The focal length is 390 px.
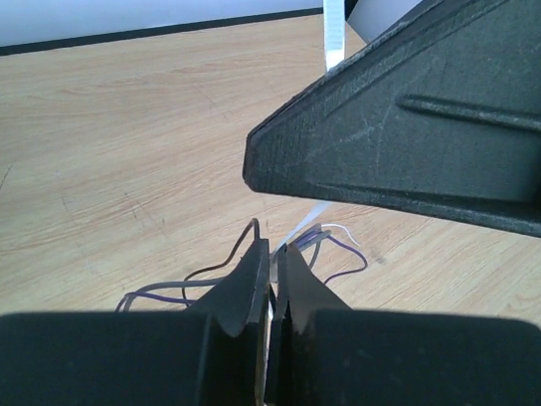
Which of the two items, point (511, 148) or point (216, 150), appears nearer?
point (511, 148)

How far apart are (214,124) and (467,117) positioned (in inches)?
17.44

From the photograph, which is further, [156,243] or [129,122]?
[129,122]

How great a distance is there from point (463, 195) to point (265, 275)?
0.05 metres

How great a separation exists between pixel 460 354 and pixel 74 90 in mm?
517

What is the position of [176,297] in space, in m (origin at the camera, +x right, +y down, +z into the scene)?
(-0.091, 0.091, 0.377)

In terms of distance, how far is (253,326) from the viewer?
0.07m

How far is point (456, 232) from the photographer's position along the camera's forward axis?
21.64 inches

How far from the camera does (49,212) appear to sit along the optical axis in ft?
1.24

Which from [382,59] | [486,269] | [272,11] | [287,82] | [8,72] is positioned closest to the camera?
[382,59]

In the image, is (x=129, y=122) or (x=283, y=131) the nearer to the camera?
(x=283, y=131)

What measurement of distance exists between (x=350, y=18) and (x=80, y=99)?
0.60 m

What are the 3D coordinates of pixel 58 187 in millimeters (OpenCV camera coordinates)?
(-216, -16, 394)

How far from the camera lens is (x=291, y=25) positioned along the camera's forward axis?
0.68m

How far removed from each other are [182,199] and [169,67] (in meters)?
0.21

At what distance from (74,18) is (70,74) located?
9.5 cm

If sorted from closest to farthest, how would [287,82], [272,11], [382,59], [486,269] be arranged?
[382,59], [486,269], [287,82], [272,11]

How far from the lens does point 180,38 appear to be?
1.861 feet

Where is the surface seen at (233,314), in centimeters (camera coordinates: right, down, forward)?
(-0.7, 2.2, 7.7)

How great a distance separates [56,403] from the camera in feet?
0.10

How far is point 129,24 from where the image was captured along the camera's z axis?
56.4 centimetres

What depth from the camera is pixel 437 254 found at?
51.7cm

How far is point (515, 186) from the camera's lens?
94 millimetres
